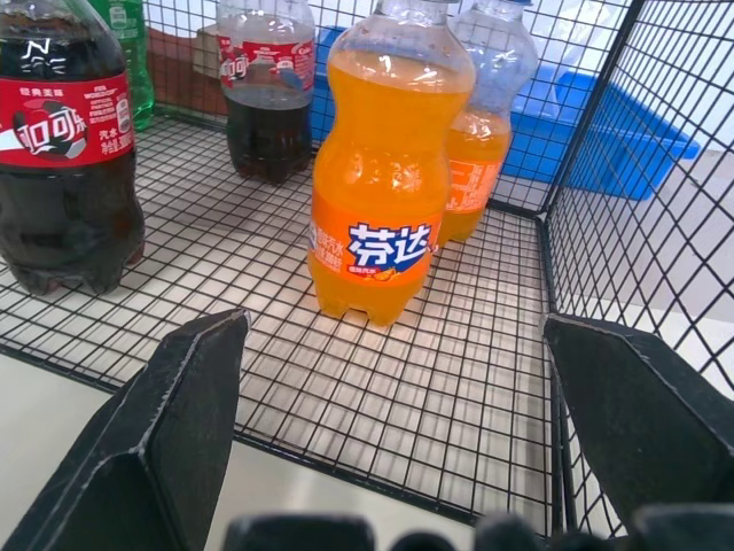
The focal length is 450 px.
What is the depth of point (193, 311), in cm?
22.9
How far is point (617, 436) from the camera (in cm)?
7.6
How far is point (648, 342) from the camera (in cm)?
7.5
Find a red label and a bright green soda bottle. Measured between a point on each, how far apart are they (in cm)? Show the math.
Red label: at (57, 125), depth ≈ 17.6 cm
Bright green soda bottle: at (141, 86), depth ≈ 35.7 cm
Offset in the image plane ≈ 10.7 cm
Depth offset = 35.7 − 17.6 = 18.1 cm
Distance = √(offset in the image plane² + depth offset²) = √(10.7² + 18.1²) = 21.0 cm
